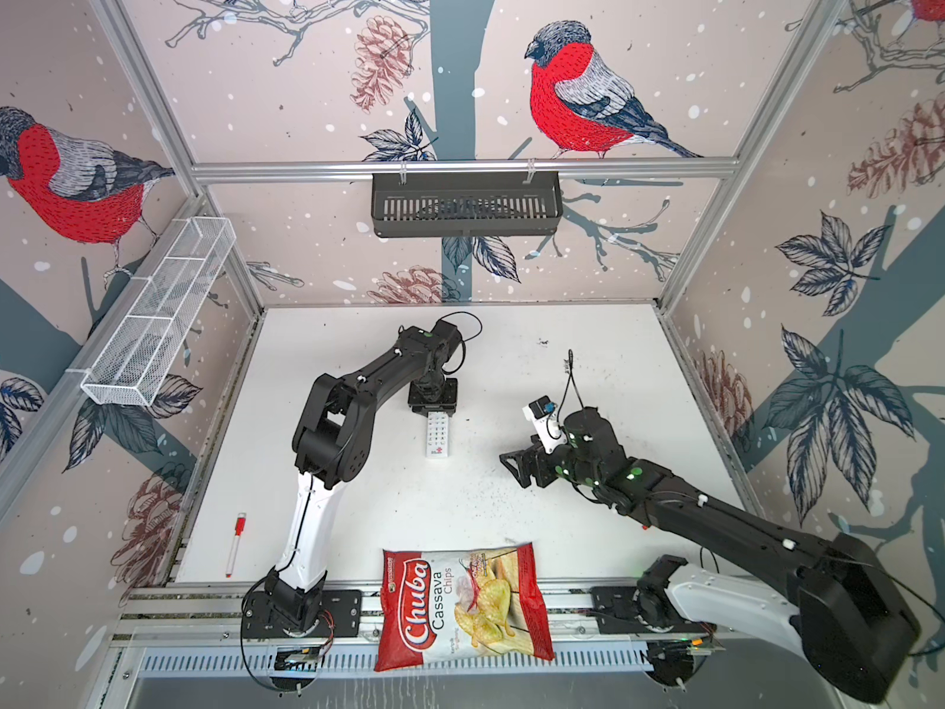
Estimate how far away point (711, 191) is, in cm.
100.9
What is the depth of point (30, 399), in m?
0.610
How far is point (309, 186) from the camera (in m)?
1.040
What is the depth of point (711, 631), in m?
0.720
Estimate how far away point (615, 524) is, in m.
0.854
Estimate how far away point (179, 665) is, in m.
0.710
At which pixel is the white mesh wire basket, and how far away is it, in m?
(140, 347), 0.749 m
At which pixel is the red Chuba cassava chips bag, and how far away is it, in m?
(438, 608), 0.714 m
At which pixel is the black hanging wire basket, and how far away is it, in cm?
(401, 207), 97.3 cm
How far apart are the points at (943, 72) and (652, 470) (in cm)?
64.1
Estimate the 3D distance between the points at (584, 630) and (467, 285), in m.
0.855
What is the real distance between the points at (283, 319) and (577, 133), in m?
0.911
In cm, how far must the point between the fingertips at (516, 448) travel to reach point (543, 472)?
10.8
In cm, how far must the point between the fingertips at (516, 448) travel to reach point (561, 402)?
15.7
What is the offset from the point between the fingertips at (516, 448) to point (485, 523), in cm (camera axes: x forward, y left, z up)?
1.1, 6.0, -15.3
